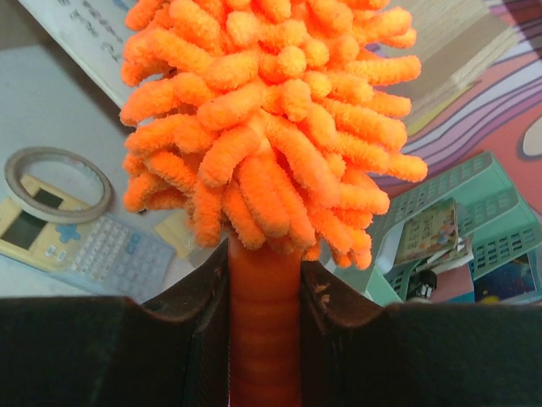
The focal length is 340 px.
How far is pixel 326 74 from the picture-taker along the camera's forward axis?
91mm

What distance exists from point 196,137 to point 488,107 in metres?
0.65

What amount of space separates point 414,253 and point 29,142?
0.55 metres

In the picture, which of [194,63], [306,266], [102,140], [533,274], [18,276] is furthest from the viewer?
[533,274]

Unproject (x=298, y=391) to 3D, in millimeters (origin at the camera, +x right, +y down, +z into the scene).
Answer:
(9, 59, 107)

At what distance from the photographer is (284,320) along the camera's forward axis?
0.338 feet

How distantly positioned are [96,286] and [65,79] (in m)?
0.26

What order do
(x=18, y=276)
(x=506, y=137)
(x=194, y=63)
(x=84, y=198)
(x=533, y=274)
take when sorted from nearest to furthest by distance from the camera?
(x=194, y=63), (x=18, y=276), (x=84, y=198), (x=533, y=274), (x=506, y=137)

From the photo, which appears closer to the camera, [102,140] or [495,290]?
[102,140]

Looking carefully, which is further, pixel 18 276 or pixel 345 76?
pixel 18 276

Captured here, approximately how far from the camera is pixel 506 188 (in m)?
0.59

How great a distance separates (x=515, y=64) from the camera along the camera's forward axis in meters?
0.53

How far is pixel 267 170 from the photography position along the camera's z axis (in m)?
0.09

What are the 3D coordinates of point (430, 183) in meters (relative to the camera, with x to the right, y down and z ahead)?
(0.308, -0.045, 0.641)

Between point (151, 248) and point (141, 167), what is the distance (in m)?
0.29

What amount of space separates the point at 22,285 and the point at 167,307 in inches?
11.25

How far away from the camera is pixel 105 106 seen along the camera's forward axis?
1.386ft

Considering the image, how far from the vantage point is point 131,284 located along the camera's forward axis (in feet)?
1.08

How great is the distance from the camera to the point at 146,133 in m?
0.09

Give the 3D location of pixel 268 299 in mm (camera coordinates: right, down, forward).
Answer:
(-1, 28, 101)

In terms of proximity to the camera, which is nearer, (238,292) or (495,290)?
(238,292)

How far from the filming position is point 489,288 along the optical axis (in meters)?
0.54
